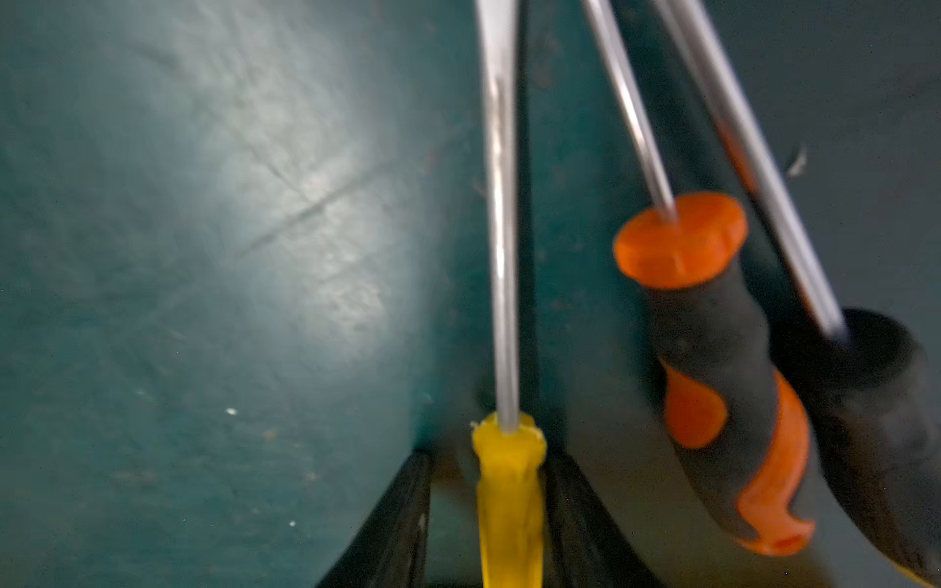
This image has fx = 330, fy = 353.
Input: Shifting the gripper to the camera's right: is that moving closer to the orange-and-black handle @ (733,411)?
A: yes
B: no
Output: A
Input: If the gripper must move toward the orange-and-black handle @ (733,411), should it shift right or left in this view?
A: right
B: left
Output: A
Input: To slide the screwdriver @ (854,366) away from the centre of the photo, which side of it should you push on, right or left?
A: right
B: left
Output: B
